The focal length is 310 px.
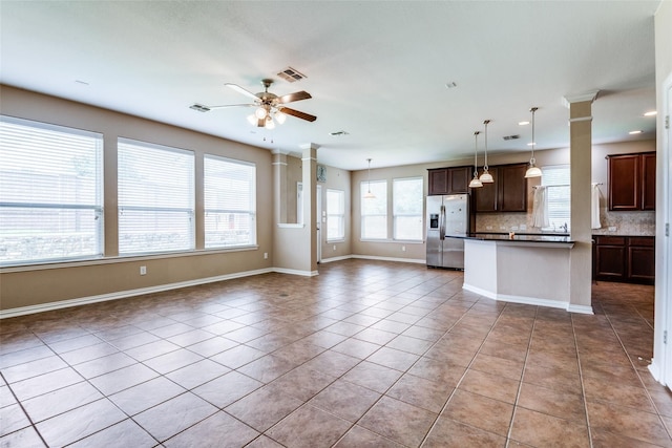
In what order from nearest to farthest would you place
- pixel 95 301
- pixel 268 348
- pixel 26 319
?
pixel 268 348 → pixel 26 319 → pixel 95 301

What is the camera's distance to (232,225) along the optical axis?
632cm

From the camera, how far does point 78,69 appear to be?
3273 millimetres

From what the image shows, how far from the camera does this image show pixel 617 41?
2.73 m

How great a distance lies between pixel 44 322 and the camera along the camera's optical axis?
3541mm

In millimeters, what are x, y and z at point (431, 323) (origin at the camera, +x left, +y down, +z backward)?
(-1079, 1132, -3535)

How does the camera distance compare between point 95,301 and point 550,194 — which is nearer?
point 95,301

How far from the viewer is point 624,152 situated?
241 inches

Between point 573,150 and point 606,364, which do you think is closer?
point 606,364

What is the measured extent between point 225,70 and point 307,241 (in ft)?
12.6

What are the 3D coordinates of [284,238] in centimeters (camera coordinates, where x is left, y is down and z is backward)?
(115, 33, -691)

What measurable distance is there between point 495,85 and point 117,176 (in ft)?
17.2

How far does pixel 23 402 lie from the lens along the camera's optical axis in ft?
6.64

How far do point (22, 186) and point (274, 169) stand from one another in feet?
13.7

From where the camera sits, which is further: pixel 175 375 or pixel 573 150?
pixel 573 150

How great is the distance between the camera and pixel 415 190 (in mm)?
8555

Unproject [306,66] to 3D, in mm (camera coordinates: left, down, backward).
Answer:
(304, -1601, -3166)

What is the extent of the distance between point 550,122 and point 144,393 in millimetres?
6168

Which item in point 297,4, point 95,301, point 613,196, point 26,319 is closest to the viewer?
point 297,4

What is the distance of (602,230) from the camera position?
20.5ft

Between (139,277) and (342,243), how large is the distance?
5548mm

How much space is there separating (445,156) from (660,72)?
5412mm

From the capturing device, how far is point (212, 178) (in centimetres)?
594
